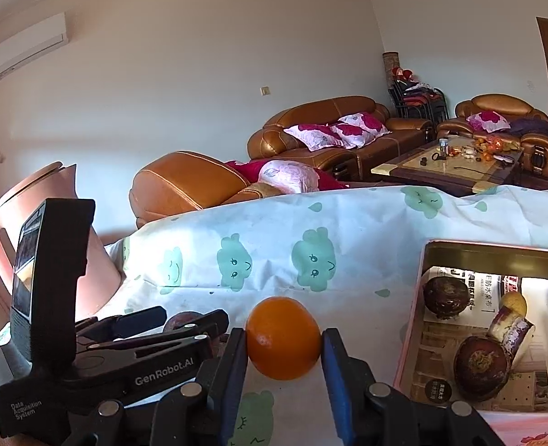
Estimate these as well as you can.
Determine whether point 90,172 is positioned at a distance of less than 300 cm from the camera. yes
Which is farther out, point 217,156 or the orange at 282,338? point 217,156
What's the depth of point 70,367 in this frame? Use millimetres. 88 mm
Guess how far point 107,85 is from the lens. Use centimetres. 179.4 cm
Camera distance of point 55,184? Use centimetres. 28.7 cm
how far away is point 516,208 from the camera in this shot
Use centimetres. 19.6 cm
